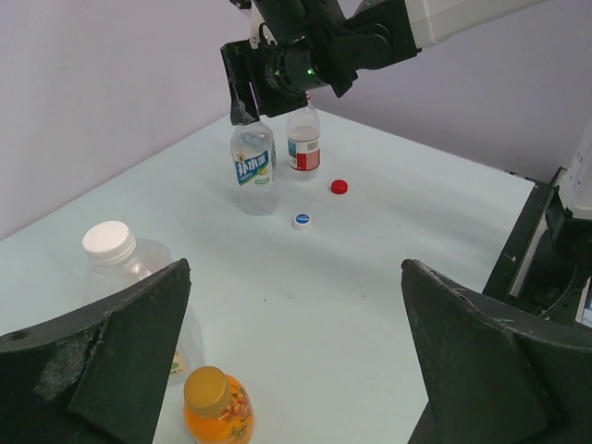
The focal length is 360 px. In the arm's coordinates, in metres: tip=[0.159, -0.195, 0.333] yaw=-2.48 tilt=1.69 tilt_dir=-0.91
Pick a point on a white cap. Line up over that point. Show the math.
White cap: pixel (107, 242)
Spot straight below the gripper: below the picture
Error right in the picture ≈ -0.164 m
Error up in the picture ≈ 0.115 m
Picture right, in the arm's axes = (cos(yaw), sin(yaw)) = (cos(-2.48), sin(-2.48)) = (-0.789, -0.614)
Picture up, in the arm's axes = (-sin(yaw), cos(yaw)) = (0.614, -0.789)
Move = error right * picture right + error up * picture up = -0.164 * (-0.789, -0.614) + 0.115 * (0.614, -0.789) = (0.200, 0.010) m
Goal = tip + move = (0.159, -0.195) + (0.200, 0.010) = (0.359, -0.185) m
Distance to move = sqrt(0.200^2 + 0.010^2) = 0.200 m
Lined up before the move (within 0.02 m)? 0.200 >= 0.02, so no
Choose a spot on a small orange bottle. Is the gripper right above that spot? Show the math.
Small orange bottle: pixel (215, 407)
Spot straight below the gripper: below the picture
Error right in the picture ≈ -0.080 m
Error up in the picture ≈ 0.023 m
Picture right, in the arm's axes = (cos(yaw), sin(yaw)) = (cos(-2.48), sin(-2.48)) = (-0.789, -0.614)
Picture up, in the arm's axes = (-sin(yaw), cos(yaw)) = (0.614, -0.789)
Move = error right * picture right + error up * picture up = -0.080 * (-0.789, -0.614) + 0.023 * (0.614, -0.789) = (0.077, 0.031) m
Goal = tip + move = (0.159, -0.195) + (0.077, 0.031) = (0.236, -0.164) m
Distance to move = sqrt(0.077^2 + 0.031^2) = 0.083 m
Lined up (within 0.02 m)? 0.083 >= 0.02, so no
